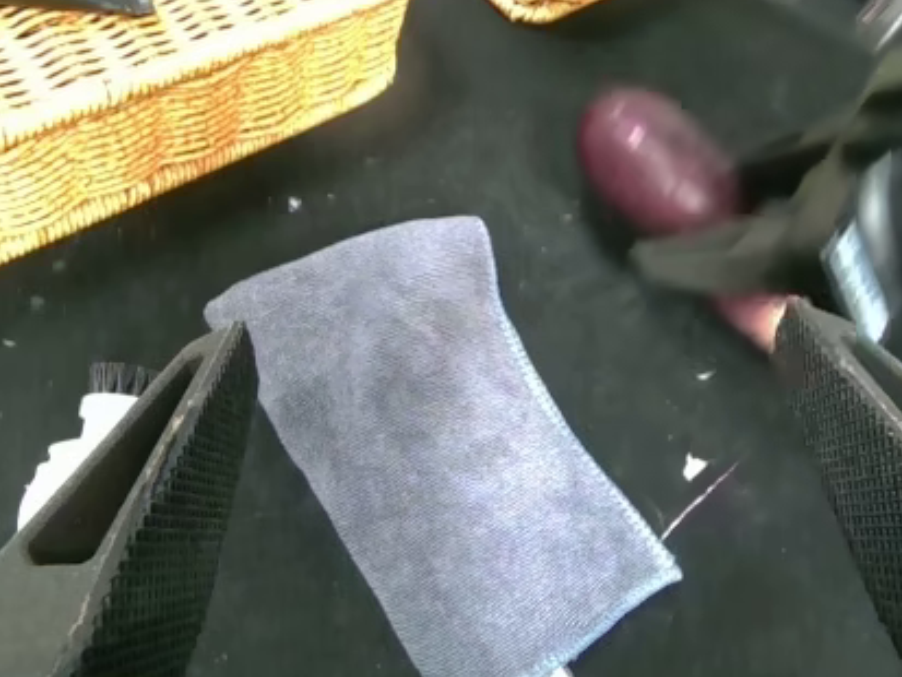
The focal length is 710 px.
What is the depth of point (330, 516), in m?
0.24
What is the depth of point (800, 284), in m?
0.21
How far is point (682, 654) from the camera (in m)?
0.27
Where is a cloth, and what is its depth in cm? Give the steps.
Location: (507, 555)
Edge pixels: (330, 247), (576, 657)
Apparent span = √((576 − 330)² + (657 − 247)²) = 478 px
True span ≈ 16.8 cm
Distance = focal length × true span ÷ apparent span = 710 × 16.8 ÷ 478 = 25.0 cm
